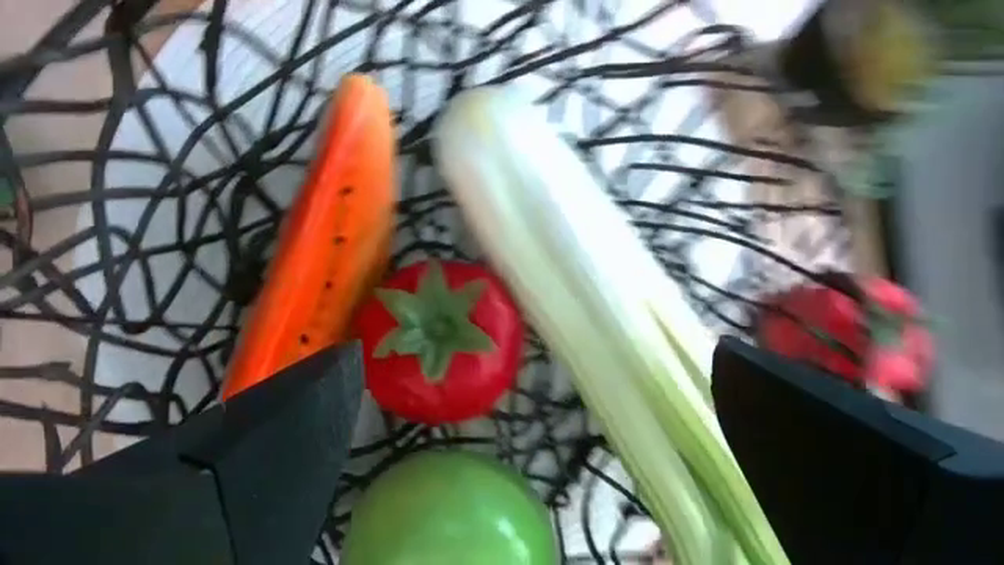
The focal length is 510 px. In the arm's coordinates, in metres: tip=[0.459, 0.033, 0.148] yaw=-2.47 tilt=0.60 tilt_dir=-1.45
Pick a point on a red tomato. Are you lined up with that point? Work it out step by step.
Red tomato: pixel (436, 339)
Spot straight below the gripper: (454, 364)
Gap right in the picture ≈ -0.005 m
Gap up in the picture ≈ 0.009 m
Picture right, in the arm's axes = (cos(yaw), sin(yaw)) = (cos(-2.47), sin(-2.47)) = (-0.783, -0.622)
Picture up, in the arm's axes = (-sin(yaw), cos(yaw)) = (0.622, -0.783)
Move = gap right × picture right + gap up × picture up = -0.005 × (-0.783, -0.622) + 0.009 × (0.622, -0.783) = (0.010, -0.004) m
Target = tip + move = (0.459, 0.033) + (0.010, -0.004) = (0.469, 0.029) m
Distance to move = √(0.010² + (-0.004)²) = 0.011 m
Lined up (within 0.02 m)? 0.011 < 0.02, so yes
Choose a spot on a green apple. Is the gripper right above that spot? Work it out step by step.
Green apple: pixel (455, 510)
Spot straight below the gripper: (454, 364)
Gap right in the picture ≈ 0.002 m
Gap up in the picture ≈ -0.051 m
Picture right, in the arm's axes = (cos(yaw), sin(yaw)) = (cos(-2.47), sin(-2.47)) = (-0.783, -0.622)
Picture up, in the arm's axes = (-sin(yaw), cos(yaw)) = (0.622, -0.783)
Move = gap right × picture right + gap up × picture up = 0.002 × (-0.783, -0.622) + (-0.051) × (0.622, -0.783) = (-0.033, 0.039) m
Target = tip + move = (0.459, 0.033) + (-0.033, 0.039) = (0.426, 0.072) m
Distance to move = √((-0.033)² + 0.039²) = 0.051 m
Lined up (within 0.02 m)? 0.051 ≥ 0.02, so no
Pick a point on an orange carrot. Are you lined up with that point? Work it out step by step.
Orange carrot: pixel (314, 236)
Spot straight below the gripper: (454, 364)
Gap right in the picture ≈ -0.049 m
Gap up in the picture ≈ 0.043 m
Picture right, in the arm's axes = (cos(yaw), sin(yaw)) = (cos(-2.47), sin(-2.47)) = (-0.783, -0.622)
Picture up, in the arm's axes = (-sin(yaw), cos(yaw)) = (0.622, -0.783)
Move = gap right × picture right + gap up × picture up = -0.049 × (-0.783, -0.622) + 0.043 × (0.622, -0.783) = (0.065, -0.003) m
Target = tip + move = (0.459, 0.033) + (0.065, -0.003) = (0.524, 0.030) m
Distance to move = √(0.065² + (-0.003)²) = 0.065 m
Lined up (within 0.02 m)? 0.065 ≥ 0.02, so no
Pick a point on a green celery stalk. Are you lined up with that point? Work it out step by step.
Green celery stalk: pixel (596, 298)
Spot straight below the gripper: (454, 364)
Gap right in the picture ≈ 0.046 m
Gap up in the picture ≈ 0.023 m
Picture right, in the arm's axes = (cos(yaw), sin(yaw)) = (cos(-2.47), sin(-2.47)) = (-0.783, -0.622)
Picture up, in the arm's axes = (-sin(yaw), cos(yaw)) = (0.622, -0.783)
Move = gap right × picture right + gap up × picture up = 0.046 × (-0.783, -0.622) + 0.023 × (0.622, -0.783) = (-0.022, -0.047) m
Target = tip + move = (0.459, 0.033) + (-0.022, -0.047) = (0.437, -0.014) m
Distance to move = √((-0.022)² + (-0.047)²) = 0.052 m
Lined up (within 0.02 m)? 0.052 ≥ 0.02, so no
